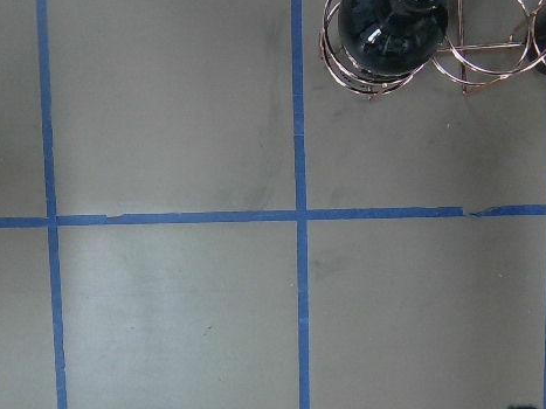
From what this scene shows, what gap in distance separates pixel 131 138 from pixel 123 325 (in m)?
0.19

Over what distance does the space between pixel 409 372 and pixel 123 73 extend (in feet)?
1.32

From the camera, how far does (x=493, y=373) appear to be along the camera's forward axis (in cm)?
51.6

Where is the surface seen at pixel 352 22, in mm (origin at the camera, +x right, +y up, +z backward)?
(52, 118, -351)

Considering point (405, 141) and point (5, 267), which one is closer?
point (405, 141)

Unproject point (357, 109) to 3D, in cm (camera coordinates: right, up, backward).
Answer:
(8.0, 9.1, -51.3)

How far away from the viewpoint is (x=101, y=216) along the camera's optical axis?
0.54 m

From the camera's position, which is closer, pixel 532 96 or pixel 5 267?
pixel 532 96

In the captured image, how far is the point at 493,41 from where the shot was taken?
0.50 metres

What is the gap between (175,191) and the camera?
53.3 cm

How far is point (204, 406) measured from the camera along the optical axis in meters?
0.54

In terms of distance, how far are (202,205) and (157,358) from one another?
161 mm

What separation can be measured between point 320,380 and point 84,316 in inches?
9.63

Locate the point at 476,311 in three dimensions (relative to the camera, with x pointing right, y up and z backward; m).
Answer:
(0.198, -0.104, -0.514)

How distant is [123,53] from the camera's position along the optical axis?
1.736 feet

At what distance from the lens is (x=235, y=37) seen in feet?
1.70

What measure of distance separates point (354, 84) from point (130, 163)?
22.9cm

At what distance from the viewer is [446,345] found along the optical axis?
0.52 metres

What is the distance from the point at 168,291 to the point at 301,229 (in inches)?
5.71

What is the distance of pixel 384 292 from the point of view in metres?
0.52
